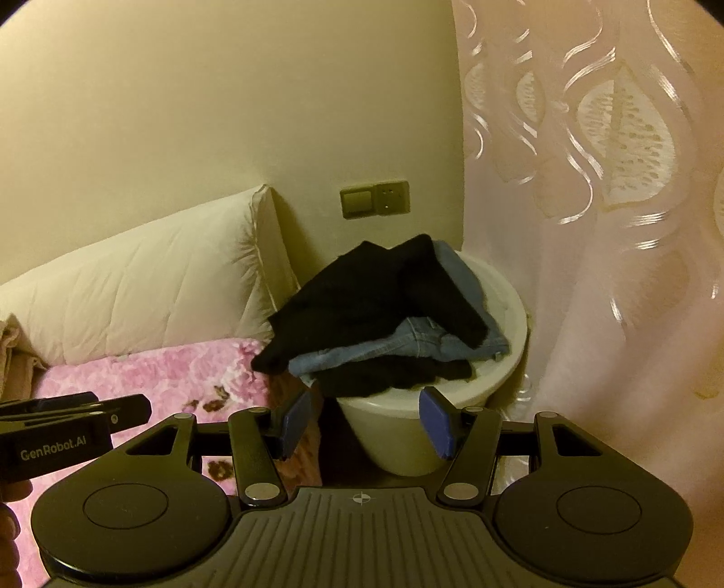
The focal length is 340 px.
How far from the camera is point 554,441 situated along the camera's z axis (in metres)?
0.069

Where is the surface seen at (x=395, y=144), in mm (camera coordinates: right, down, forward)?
(77, -387, 704)

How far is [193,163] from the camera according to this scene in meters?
0.678

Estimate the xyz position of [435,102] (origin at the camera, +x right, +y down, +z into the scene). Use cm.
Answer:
(16.4, -46.9, 63.7)

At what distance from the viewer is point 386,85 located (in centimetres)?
60.8

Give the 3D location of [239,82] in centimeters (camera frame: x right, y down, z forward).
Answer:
(-26.5, -49.6, 57.0)

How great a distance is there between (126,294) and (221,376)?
31.8 cm

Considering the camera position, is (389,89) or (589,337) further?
(389,89)

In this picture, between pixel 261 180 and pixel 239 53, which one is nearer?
pixel 239 53

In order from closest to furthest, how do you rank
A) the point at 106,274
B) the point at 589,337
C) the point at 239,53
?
the point at 589,337
the point at 239,53
the point at 106,274

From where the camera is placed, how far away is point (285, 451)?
8.6cm

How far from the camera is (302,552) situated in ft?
0.137

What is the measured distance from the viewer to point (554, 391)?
1.430 ft

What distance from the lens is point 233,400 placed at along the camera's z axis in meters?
0.604

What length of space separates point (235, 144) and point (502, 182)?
582 mm

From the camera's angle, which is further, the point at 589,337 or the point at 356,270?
the point at 356,270

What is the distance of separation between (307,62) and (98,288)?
2.363 feet

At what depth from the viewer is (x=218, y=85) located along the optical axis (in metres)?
0.565

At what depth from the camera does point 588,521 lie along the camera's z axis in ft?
0.135

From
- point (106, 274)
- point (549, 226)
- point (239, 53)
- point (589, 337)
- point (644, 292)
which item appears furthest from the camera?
point (106, 274)

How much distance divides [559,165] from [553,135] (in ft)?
0.145

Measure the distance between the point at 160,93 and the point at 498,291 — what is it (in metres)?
0.907

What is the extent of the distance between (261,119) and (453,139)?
44.4 centimetres
